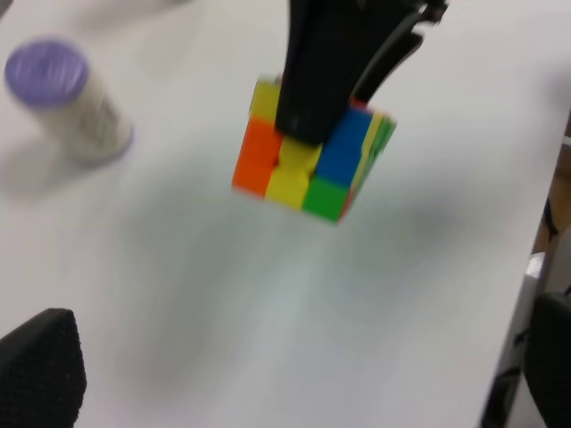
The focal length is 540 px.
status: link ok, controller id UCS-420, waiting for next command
Prompt: So is the spot at pixel (x=269, y=390) further from the camera than 200 mm, would you say? Yes or no?
Response: yes

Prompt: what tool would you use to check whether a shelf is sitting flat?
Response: a spirit level

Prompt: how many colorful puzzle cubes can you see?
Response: there's just one.

Prompt: Tell me the distance between the camera and the purple-capped cream cylinder at (x=67, y=99). Reply in plain English.
Response: Roughly 406 mm from the viewpoint.

Prompt: please estimate depth for the spot at pixel (x=69, y=368)
Reply in plain English.
Response: Around 114 mm.

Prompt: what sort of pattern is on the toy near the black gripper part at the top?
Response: bright squares in different colors

Prompt: Depth estimate for the spot at pixel (x=40, y=47), please. Reply in plain English.
Response: It's 410 mm away.

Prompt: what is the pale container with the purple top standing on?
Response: it's standing on a white tabletop.

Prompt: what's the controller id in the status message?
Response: the controller id is UCS-420.

